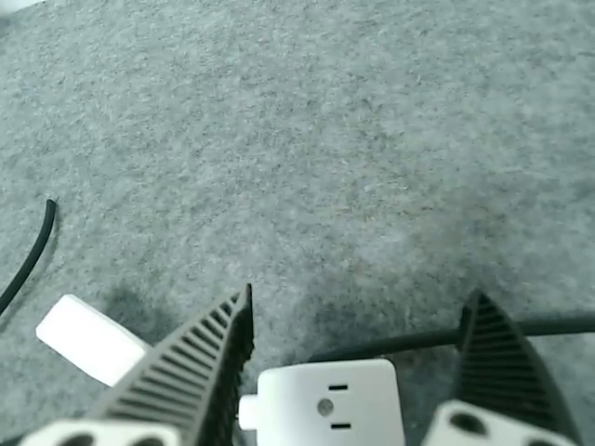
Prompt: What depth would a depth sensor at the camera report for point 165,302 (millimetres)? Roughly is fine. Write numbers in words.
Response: Two hundred five millimetres.

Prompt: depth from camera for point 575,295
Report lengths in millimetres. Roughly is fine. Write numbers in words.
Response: One hundred sixty-two millimetres.

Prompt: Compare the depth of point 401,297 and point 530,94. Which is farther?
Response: Point 530,94.

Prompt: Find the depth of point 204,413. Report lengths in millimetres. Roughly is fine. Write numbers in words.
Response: Eighty millimetres.

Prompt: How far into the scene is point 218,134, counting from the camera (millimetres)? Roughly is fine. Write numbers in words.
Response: Two hundred fifty-two millimetres.

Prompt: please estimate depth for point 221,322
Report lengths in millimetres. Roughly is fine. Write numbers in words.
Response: One hundred eight millimetres.

